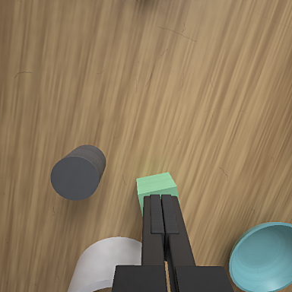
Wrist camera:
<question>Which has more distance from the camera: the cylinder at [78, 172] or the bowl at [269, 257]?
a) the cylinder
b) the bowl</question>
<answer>b) the bowl</answer>
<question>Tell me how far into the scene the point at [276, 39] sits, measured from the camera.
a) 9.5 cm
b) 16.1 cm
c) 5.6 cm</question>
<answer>b) 16.1 cm</answer>
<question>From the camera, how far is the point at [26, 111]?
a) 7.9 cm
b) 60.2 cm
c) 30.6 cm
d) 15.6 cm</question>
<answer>d) 15.6 cm</answer>
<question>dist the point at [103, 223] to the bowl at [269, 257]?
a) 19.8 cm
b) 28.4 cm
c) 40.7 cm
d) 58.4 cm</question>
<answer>a) 19.8 cm</answer>
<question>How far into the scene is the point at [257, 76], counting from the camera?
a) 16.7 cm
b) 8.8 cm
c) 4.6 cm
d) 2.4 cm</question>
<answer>a) 16.7 cm</answer>
